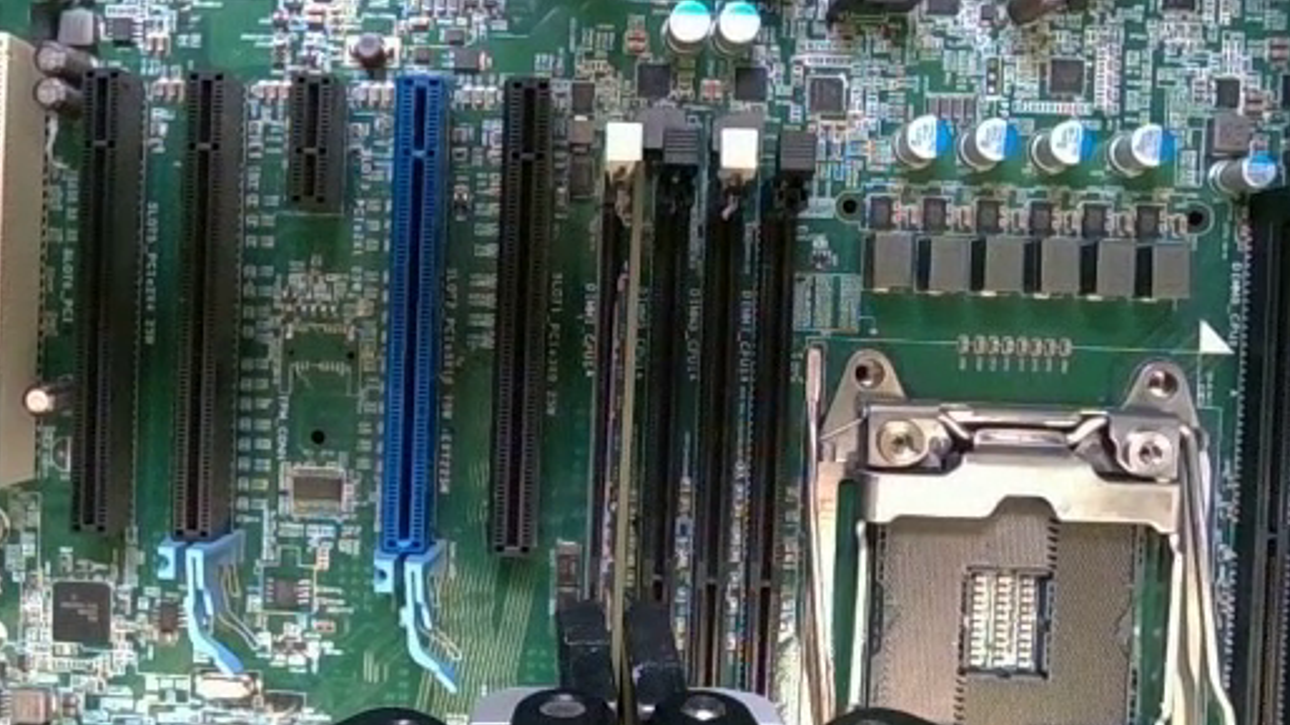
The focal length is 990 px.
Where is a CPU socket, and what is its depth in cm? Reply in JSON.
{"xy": [997, 593], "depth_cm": 18.8}
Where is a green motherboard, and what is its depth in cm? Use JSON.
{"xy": [309, 289], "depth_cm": 19.5}
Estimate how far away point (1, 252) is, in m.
0.183
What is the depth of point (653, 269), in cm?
18.9
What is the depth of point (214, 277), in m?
0.191
